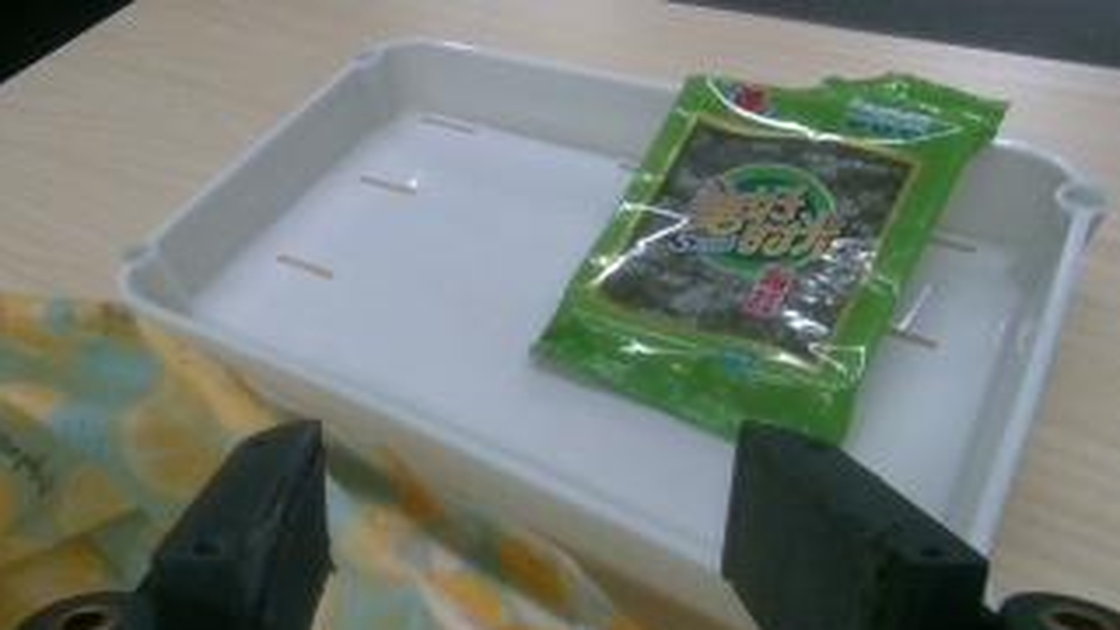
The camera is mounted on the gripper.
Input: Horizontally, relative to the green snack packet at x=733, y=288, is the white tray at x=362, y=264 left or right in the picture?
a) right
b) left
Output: b) left
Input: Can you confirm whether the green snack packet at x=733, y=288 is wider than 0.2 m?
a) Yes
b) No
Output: b) No
